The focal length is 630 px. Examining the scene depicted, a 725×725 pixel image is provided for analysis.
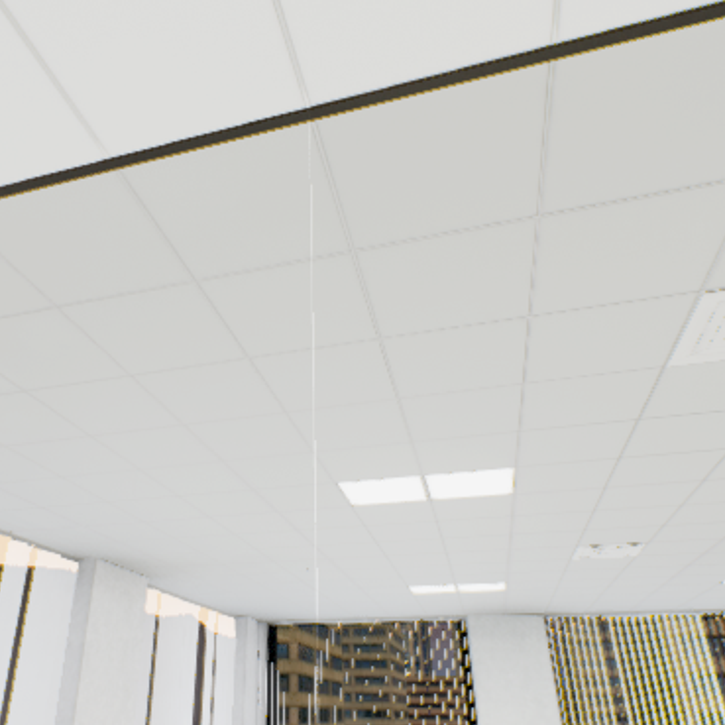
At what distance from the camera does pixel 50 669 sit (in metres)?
4.83

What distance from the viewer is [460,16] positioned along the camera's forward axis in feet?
4.21

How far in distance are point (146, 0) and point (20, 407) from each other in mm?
2014

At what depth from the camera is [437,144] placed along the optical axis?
1.55 meters

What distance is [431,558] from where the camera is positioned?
551 centimetres

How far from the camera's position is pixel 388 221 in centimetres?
176

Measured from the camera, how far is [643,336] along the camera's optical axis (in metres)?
2.38

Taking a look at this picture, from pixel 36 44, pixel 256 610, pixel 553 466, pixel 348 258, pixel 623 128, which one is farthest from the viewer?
pixel 256 610

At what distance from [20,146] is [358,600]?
697 centimetres

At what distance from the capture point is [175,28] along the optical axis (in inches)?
48.5

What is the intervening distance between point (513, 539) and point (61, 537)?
3.51 meters

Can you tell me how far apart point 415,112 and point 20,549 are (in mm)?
5047

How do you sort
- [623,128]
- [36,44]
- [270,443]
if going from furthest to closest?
[270,443]
[623,128]
[36,44]

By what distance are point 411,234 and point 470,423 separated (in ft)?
4.50

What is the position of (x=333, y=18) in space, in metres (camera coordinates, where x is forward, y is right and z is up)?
(1.26, -0.07, 0.66)

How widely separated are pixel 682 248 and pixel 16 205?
185cm

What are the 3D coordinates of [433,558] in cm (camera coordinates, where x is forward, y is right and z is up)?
(551, 58, -172)

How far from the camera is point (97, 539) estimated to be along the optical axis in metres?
4.67

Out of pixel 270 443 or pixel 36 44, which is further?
pixel 270 443

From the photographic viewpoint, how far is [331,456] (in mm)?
3281

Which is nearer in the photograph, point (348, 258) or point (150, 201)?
point (150, 201)

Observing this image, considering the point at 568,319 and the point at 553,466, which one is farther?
the point at 553,466

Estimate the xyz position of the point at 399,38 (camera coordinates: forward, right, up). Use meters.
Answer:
(1.31, 0.06, 0.63)
